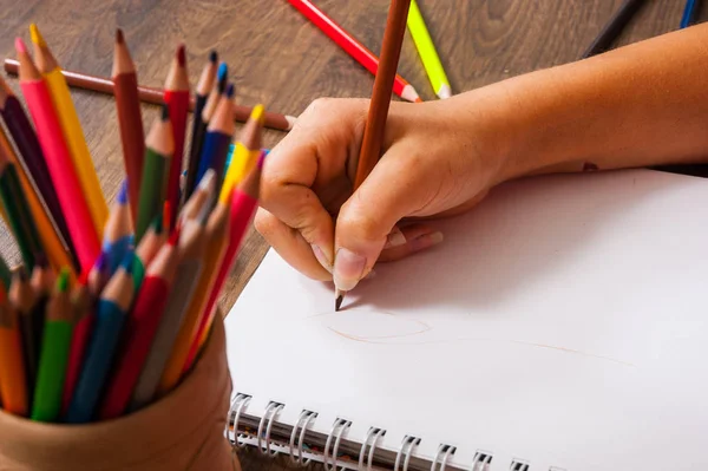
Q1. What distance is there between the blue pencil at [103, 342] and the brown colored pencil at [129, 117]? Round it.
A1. Around 7 centimetres.

